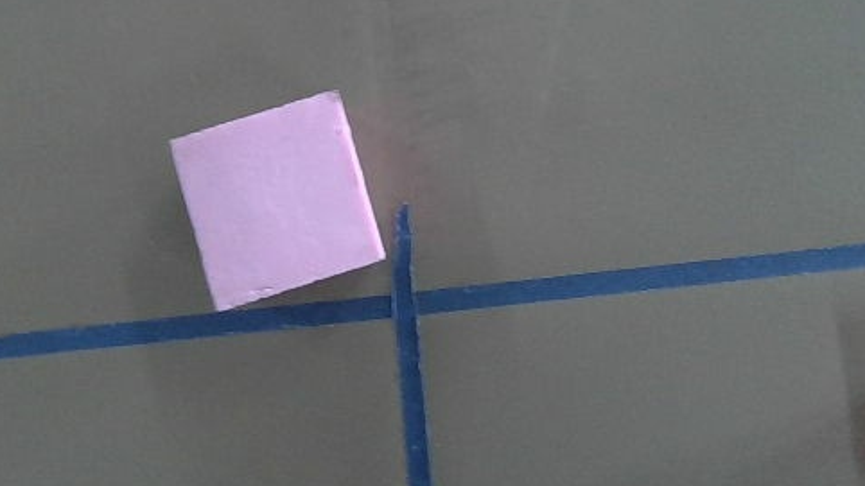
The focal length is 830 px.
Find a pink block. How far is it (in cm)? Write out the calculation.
Pixel: (277, 201)
Edge pixels: (252, 116), (302, 285)
Apparent size = sqrt((302 - 252)^2 + (285 - 116)^2) = 176 px
Actual size: about 5.9 cm
Depth = focal length * actual size / apparent size = 830 * 5.9 / 176 = 27.8 cm
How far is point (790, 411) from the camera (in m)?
0.34
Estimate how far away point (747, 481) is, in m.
0.34
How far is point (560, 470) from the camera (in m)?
0.33
